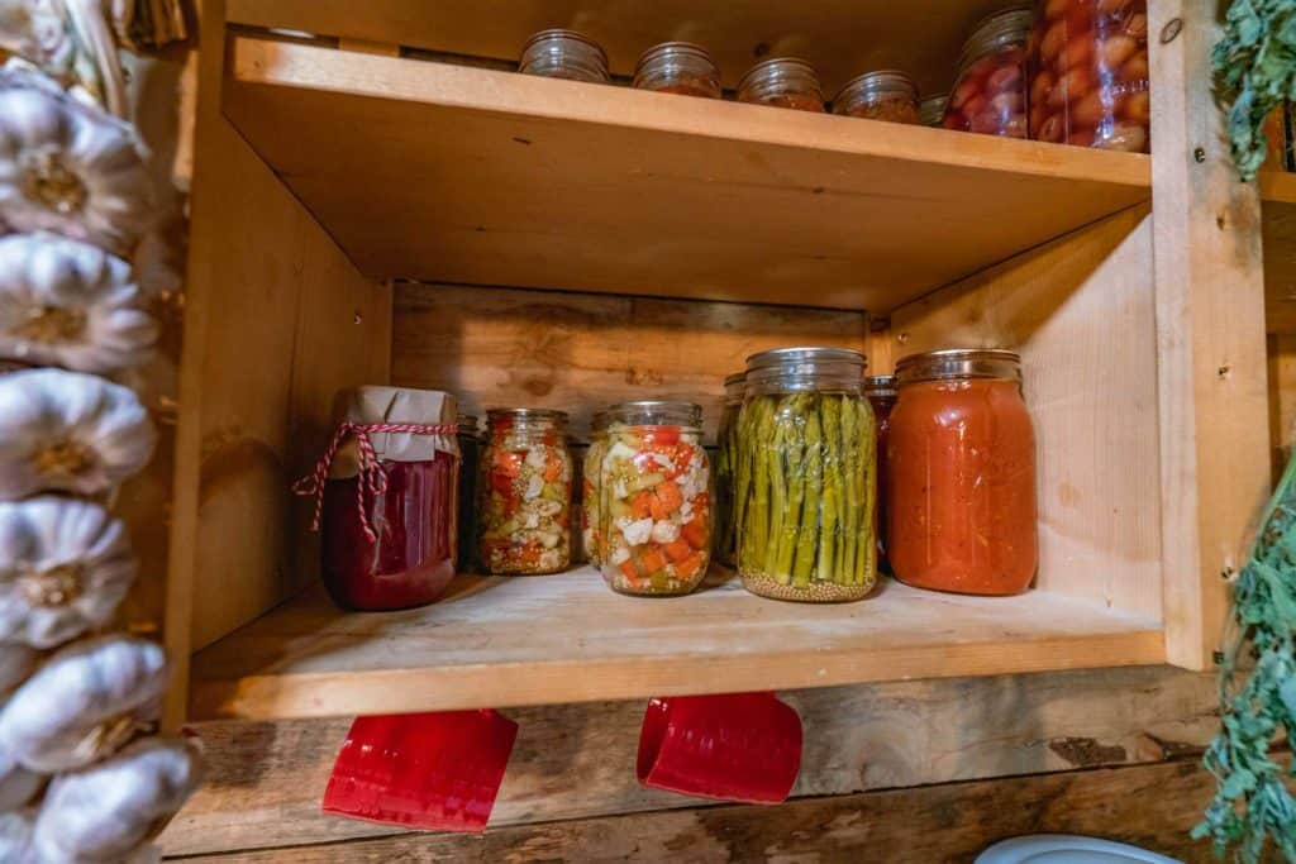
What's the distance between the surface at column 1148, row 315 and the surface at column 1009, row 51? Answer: About 21.4 centimetres, straight-line.
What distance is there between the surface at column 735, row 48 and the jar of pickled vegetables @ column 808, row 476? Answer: That's roughly 34.8 centimetres.
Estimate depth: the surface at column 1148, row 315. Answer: Approximately 41.7 centimetres.
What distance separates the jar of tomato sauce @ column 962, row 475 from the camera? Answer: It's 47.3 centimetres away.
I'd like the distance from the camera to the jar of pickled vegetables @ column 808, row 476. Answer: It's about 46.4 centimetres away.
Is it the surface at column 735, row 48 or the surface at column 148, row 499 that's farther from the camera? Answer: Looks like the surface at column 735, row 48.
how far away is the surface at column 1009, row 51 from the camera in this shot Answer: 48.9 centimetres or so.
